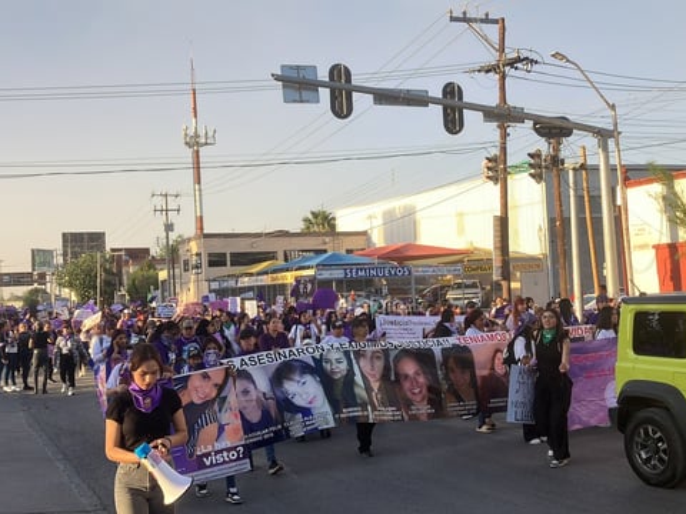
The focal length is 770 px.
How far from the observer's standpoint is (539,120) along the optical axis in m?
17.1

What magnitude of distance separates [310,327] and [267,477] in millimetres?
6949

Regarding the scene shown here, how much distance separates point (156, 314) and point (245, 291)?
18501mm

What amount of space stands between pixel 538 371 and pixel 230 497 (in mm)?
3701

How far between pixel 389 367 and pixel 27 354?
12041 millimetres

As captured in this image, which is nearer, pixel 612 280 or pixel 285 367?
pixel 285 367

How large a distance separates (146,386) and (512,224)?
2048 inches

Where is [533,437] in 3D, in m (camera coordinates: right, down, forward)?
(2.38, 2.25, 9.65)

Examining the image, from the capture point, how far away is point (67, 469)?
29.8 feet

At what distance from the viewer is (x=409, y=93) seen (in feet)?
52.4

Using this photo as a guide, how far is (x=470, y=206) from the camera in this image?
196 feet

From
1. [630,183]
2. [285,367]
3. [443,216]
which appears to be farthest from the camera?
[443,216]

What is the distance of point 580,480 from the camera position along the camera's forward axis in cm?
768

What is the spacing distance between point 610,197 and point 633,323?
10.8 metres

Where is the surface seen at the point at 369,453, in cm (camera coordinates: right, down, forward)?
(32, 237, 929)

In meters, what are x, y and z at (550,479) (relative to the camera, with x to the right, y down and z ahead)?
(2.09, 2.23, 7.79)

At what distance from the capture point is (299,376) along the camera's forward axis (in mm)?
9118

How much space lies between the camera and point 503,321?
15.7 metres

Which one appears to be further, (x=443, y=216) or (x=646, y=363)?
(x=443, y=216)

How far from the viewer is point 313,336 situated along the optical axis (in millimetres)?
15017

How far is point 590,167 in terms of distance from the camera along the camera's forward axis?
53.3 meters

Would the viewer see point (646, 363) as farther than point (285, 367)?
No

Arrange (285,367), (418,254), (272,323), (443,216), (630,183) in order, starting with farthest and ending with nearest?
(443,216), (418,254), (630,183), (272,323), (285,367)
